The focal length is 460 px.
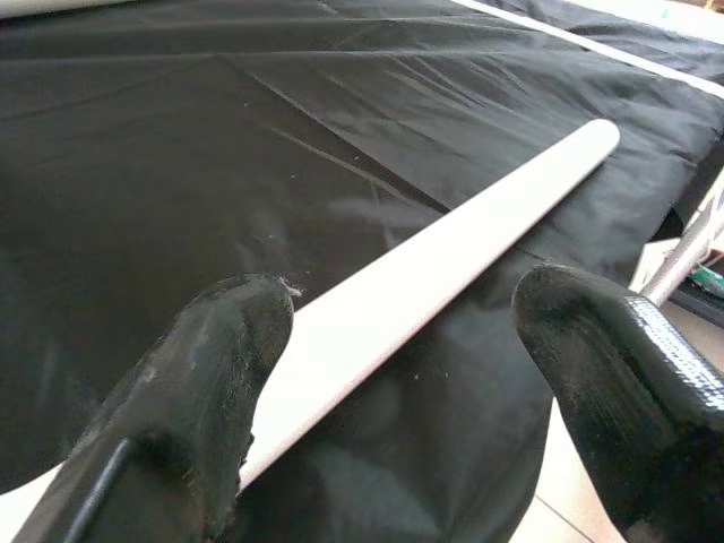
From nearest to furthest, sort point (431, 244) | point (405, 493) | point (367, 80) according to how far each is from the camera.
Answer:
1. point (405, 493)
2. point (431, 244)
3. point (367, 80)

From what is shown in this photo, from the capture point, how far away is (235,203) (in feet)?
0.801

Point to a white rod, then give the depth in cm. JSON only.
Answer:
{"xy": [453, 243], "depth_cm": 22.2}

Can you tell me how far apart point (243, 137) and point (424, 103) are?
0.148 metres

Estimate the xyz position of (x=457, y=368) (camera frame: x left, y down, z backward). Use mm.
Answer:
(-38, 41, -193)

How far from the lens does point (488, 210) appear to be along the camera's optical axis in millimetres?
245

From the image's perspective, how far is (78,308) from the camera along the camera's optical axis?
0.182 metres

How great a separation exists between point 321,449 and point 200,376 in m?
0.118

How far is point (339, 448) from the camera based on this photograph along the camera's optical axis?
169 millimetres

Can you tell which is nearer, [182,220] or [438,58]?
[182,220]

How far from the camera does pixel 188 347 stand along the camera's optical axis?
0.216ft

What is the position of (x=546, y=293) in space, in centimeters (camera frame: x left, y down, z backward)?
(-3.4, 0.4, -8.8)

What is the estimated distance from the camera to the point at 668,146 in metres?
0.362

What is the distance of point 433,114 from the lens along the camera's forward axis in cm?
34.8

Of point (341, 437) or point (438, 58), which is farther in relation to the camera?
point (438, 58)

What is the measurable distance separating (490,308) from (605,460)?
0.490 feet

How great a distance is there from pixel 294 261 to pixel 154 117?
16.2 centimetres

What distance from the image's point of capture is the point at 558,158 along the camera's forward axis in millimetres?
293
